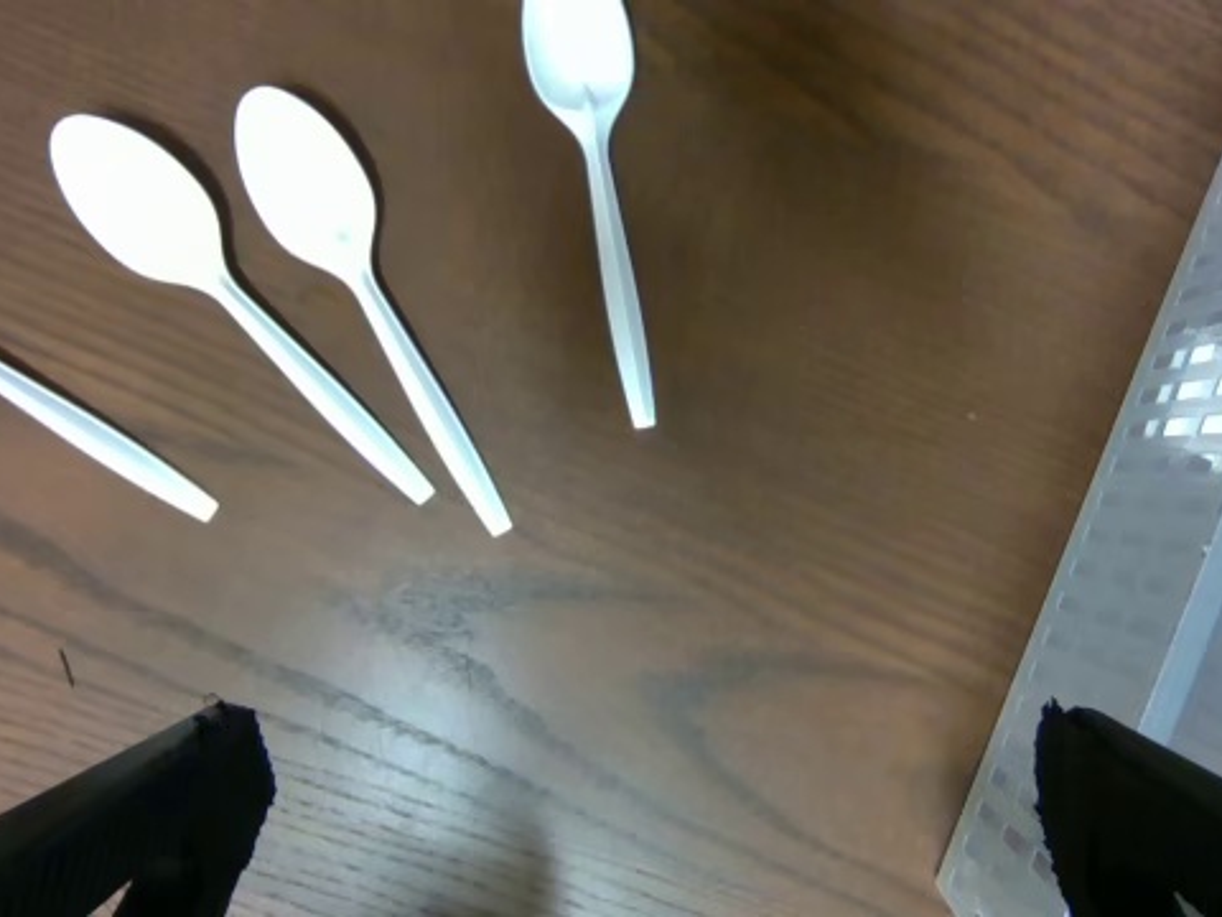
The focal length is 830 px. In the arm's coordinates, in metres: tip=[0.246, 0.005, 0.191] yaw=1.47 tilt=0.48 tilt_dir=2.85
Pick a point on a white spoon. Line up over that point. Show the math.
White spoon: pixel (141, 205)
Spot straight below the gripper: (582, 559)
Offset right in the picture ≈ -0.150 m
Offset up in the picture ≈ 0.119 m
Picture right, in the arm's axes = (cos(yaw), sin(yaw)) = (cos(1.47), sin(1.47)) = (0.101, 0.995)
Picture up, in the arm's axes = (-sin(yaw), cos(yaw)) = (-0.995, 0.101)
Move = offset right * picture right + offset up * picture up = -0.150 * (0.101, 0.995) + 0.119 * (-0.995, 0.101) = (-0.134, -0.137) m
New position = tip + move = (0.246, 0.005) + (-0.134, -0.137) = (0.112, -0.132) m
Distance to move = sqrt((-0.134)^2 + (-0.137)^2) = 0.192 m
Lined up before moving (within 0.02 m)? 0.192 >= 0.02, so no
